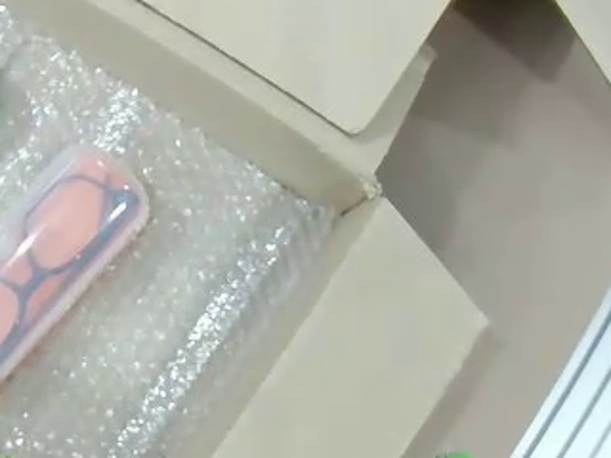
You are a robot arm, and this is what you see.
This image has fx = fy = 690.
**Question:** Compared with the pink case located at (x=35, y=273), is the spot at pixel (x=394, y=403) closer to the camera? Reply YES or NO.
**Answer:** YES

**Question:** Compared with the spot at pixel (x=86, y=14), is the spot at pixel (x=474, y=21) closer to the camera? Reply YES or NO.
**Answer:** NO

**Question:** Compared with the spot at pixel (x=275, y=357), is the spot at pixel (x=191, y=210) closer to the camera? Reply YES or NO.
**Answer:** NO

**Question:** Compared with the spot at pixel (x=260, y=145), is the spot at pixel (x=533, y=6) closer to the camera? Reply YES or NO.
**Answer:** NO

